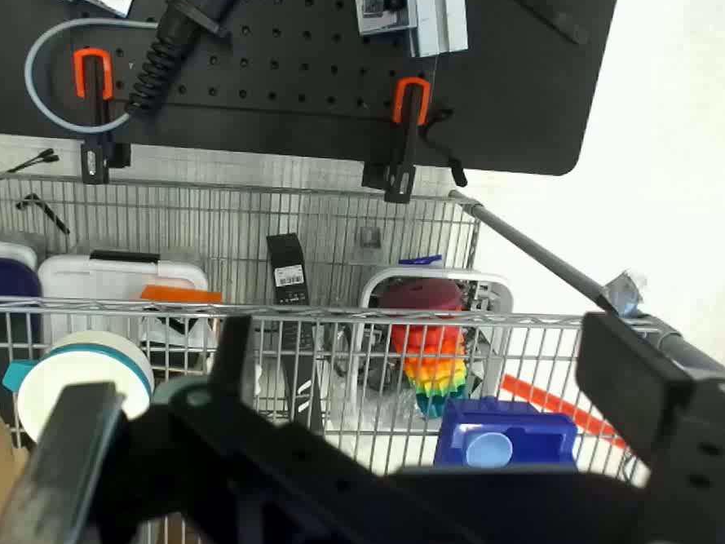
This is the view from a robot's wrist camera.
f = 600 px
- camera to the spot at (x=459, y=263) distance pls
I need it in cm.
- ~131.3 centimeters.
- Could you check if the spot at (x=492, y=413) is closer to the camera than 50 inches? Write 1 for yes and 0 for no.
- 1
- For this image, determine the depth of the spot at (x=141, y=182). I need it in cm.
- ~116.1 centimeters.
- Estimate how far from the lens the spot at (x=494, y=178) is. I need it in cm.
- ~136.0 centimeters.
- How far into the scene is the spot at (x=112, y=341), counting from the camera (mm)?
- ~583 millimeters.
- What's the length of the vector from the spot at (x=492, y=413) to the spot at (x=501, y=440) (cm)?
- ~2.9 centimeters.
